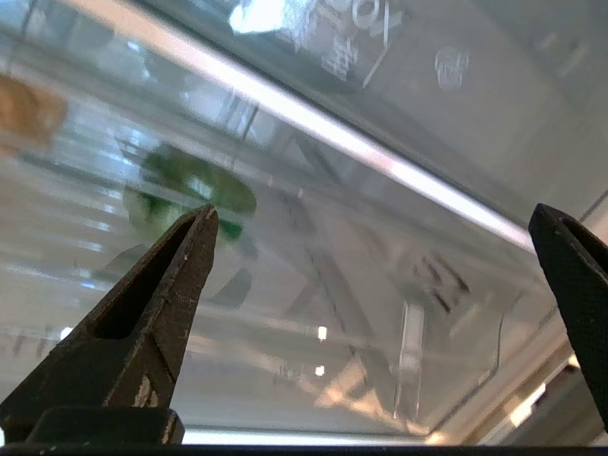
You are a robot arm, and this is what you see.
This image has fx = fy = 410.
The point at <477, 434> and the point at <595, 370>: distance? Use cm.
23.4
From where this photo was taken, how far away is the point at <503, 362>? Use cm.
27.4
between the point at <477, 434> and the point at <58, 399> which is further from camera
point at <477, 434>
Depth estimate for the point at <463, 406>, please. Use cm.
29.0
